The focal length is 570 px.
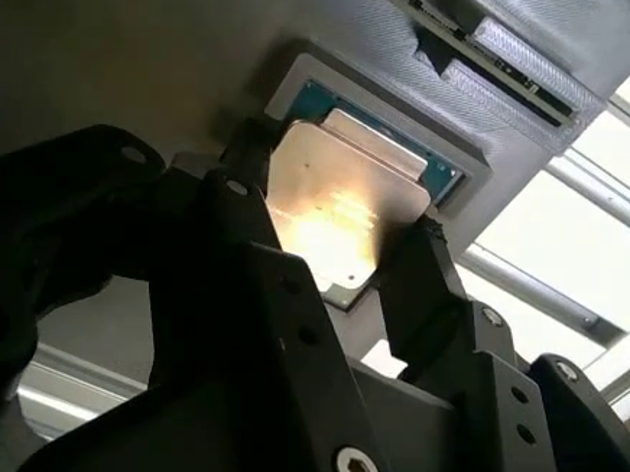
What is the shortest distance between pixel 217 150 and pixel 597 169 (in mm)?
109

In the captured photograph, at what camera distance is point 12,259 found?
7.3cm

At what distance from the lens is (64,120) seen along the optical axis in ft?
0.484

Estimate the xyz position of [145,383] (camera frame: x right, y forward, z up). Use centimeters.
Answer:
(-6.0, 20.4, -5.2)

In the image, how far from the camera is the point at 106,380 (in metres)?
0.211

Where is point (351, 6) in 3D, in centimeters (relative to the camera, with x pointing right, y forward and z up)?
(0.9, 13.2, 5.4)

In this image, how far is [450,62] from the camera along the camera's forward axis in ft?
0.382

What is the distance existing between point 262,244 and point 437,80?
7.1 centimetres

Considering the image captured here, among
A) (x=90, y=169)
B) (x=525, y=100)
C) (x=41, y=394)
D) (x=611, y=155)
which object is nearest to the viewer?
(x=90, y=169)

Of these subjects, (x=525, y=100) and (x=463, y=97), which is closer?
(x=525, y=100)

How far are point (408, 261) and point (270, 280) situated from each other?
66 mm

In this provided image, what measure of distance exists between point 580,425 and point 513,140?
0.075m

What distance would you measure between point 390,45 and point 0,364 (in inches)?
4.34

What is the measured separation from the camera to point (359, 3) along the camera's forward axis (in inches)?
5.19

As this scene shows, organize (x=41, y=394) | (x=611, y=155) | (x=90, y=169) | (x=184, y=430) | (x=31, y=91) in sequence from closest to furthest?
(x=184, y=430) → (x=90, y=169) → (x=31, y=91) → (x=611, y=155) → (x=41, y=394)

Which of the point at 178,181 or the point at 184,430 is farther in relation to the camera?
the point at 178,181

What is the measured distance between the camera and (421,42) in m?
0.137

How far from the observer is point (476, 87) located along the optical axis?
11.9cm

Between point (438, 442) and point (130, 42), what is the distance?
11.2 centimetres

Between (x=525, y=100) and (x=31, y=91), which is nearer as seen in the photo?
(x=525, y=100)

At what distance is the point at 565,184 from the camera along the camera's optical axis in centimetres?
16.9

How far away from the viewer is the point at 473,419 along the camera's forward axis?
9.0 cm

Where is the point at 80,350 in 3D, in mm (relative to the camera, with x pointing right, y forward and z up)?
(-80, 194, -39)
